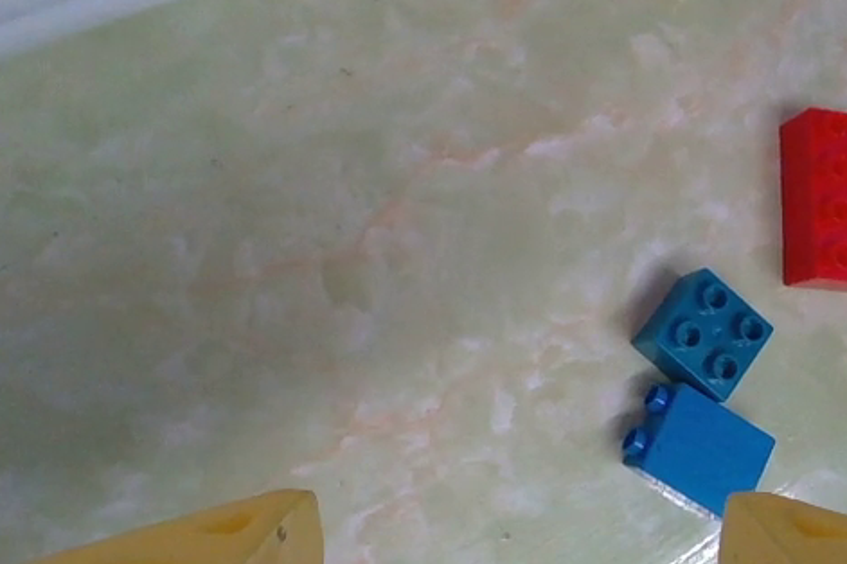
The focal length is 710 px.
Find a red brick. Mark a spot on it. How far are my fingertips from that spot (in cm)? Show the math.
Where the fingertips would meet: at (520, 482), depth ≈ 9.5 cm
Red brick: at (837, 200), depth ≈ 24.9 cm
Ahead = object depth - fingertip depth = 24.9 - 9.5 = 15.4 cm
Right of the fingertips ≈ 11.4 cm
Down from the fingertips ≈ -5.2 cm
Distance = √(ahead² + right² + down²) = √(15.4² + 11.4² + (-5.2)²) = 19.9 cm
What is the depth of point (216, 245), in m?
0.219
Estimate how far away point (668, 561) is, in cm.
23.2
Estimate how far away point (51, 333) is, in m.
0.205
